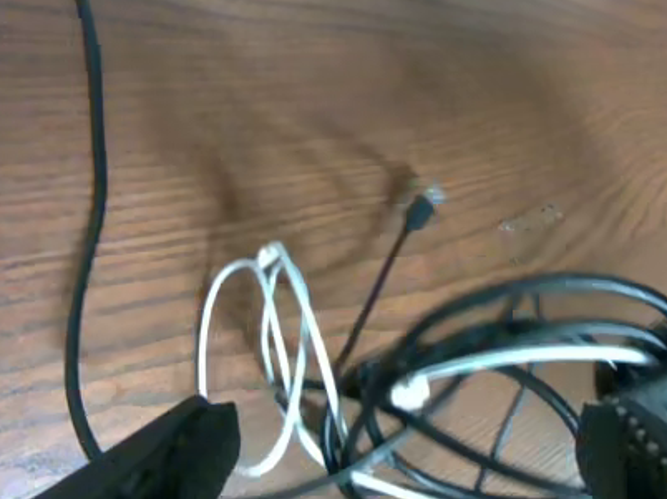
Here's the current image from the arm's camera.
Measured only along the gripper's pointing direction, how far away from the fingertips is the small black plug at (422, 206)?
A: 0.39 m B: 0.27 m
B
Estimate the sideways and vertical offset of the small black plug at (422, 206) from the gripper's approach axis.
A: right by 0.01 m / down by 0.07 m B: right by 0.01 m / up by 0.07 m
A
